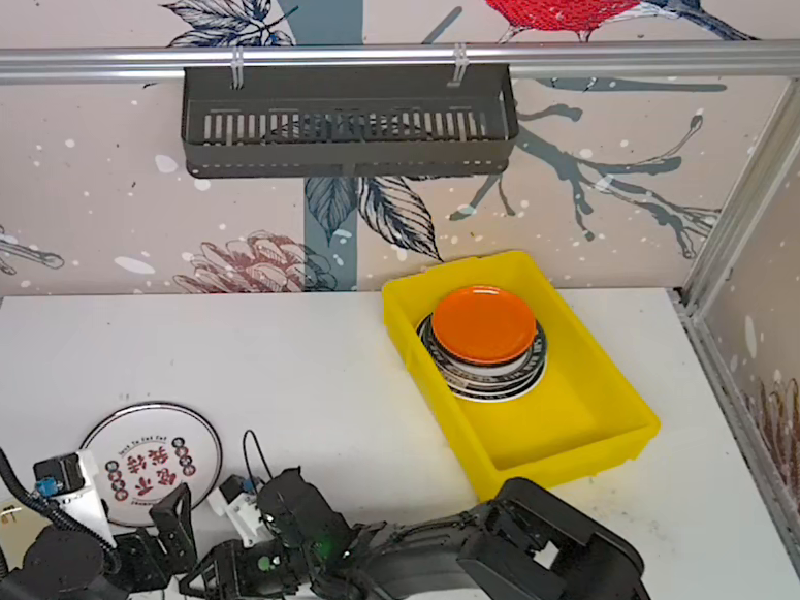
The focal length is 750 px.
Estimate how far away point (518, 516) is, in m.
0.62
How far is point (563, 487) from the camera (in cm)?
101.2
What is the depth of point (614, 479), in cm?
103.1
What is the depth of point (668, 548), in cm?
96.1
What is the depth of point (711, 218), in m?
1.18
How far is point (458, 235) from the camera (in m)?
1.22
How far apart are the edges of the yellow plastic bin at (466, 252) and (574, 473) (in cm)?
40.6
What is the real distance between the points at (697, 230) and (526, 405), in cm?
42.9
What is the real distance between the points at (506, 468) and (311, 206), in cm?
51.3
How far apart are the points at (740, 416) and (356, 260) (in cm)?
64.4
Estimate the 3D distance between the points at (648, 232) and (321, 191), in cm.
53.3
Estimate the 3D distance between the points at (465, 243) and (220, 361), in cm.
44.3
